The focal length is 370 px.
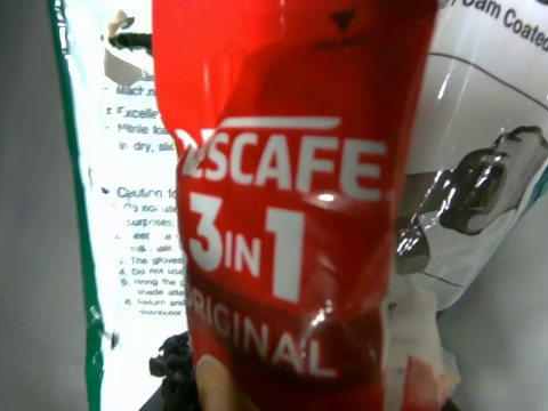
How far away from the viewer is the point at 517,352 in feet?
0.346

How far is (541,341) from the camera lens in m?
0.105

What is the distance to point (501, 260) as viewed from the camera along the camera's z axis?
0.334 ft

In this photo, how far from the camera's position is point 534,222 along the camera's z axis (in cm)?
9.9

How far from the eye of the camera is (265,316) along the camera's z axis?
2.13 inches

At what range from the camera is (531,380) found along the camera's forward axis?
0.107 metres

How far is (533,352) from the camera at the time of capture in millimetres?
105

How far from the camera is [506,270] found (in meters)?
0.102

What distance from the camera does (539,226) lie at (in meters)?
0.099
